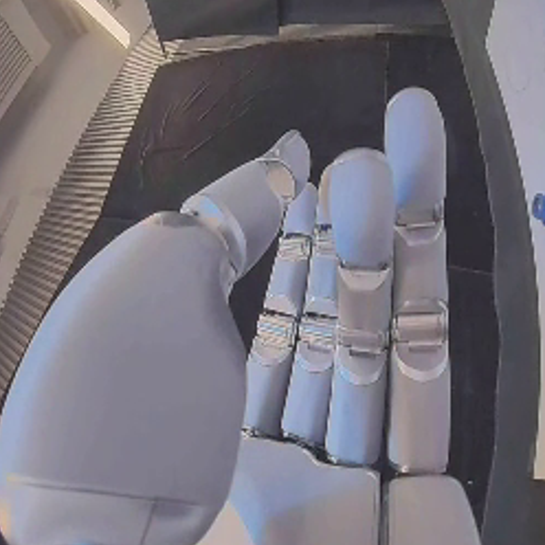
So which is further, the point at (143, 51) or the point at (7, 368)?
The point at (143, 51).

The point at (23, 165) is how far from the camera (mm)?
1343 millimetres.

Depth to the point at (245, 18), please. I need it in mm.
1139 millimetres.

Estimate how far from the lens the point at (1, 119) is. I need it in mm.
1263 millimetres.

